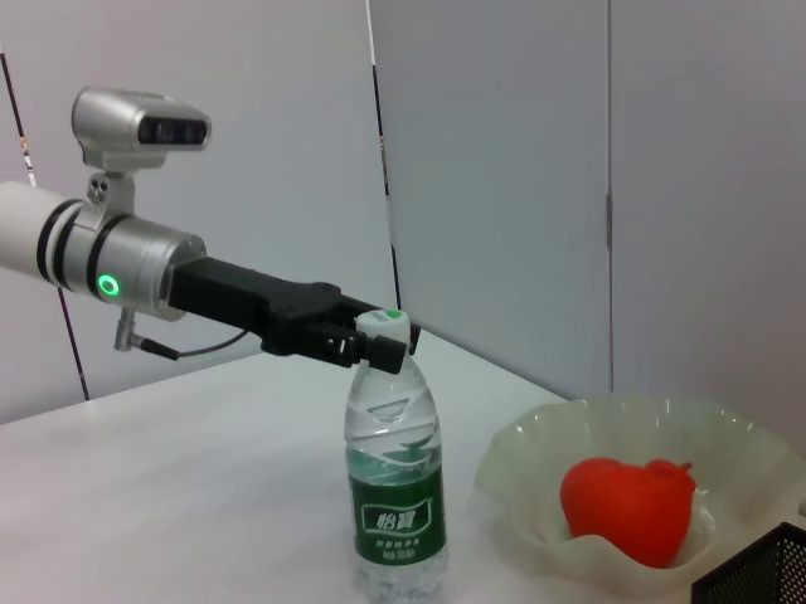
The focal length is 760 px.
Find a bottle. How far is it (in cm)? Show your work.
Location: (393, 439)
Endpoints: (350, 482), (441, 476)
Size in the image = sqrt((441 - 350)^2 + (482 - 476)^2) = 91 px
Real size: about 5.5 cm
Distance from the camera = focal length * real size / size in the image = 760 * 5.5 / 91 = 45.9 cm
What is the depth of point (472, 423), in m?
0.730
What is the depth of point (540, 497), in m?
0.570
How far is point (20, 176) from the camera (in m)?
0.796
